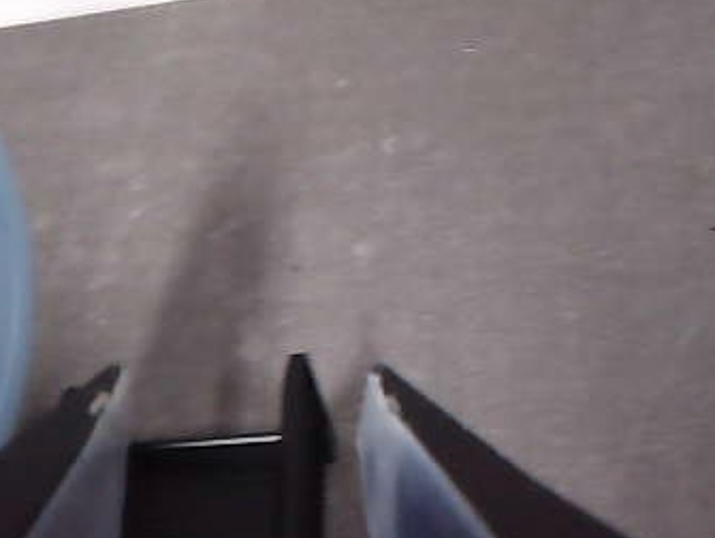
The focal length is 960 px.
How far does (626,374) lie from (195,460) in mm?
214

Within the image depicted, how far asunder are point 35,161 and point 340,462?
0.33 m

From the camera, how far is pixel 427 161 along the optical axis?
59.8 cm

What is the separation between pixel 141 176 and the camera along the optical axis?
62.9 cm

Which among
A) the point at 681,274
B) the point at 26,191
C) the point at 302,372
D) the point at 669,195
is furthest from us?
the point at 26,191

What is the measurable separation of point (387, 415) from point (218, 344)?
0.43m

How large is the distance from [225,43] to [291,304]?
0.26 meters

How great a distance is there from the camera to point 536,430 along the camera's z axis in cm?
47.7

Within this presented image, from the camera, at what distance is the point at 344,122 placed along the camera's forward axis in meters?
0.63

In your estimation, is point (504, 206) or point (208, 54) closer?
point (504, 206)

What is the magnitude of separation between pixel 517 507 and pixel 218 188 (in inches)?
20.93

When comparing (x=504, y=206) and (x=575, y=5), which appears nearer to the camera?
(x=504, y=206)

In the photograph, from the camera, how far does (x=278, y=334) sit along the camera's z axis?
53.4cm

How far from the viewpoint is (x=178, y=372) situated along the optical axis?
1.731 feet

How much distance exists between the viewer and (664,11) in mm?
650

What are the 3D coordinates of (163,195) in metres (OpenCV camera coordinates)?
(-0.126, -0.048, 0.614)

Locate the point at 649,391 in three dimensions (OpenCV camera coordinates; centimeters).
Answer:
(13.7, 5.7, 48.1)

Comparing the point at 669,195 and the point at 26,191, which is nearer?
the point at 669,195

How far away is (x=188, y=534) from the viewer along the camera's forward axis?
462 mm

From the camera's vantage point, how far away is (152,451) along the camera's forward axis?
47.8cm

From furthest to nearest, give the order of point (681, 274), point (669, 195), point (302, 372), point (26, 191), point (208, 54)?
point (208, 54), point (26, 191), point (669, 195), point (681, 274), point (302, 372)

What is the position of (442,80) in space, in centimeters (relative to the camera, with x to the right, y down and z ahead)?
(5.6, -12.5, 64.1)

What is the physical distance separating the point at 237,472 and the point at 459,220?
0.639ft
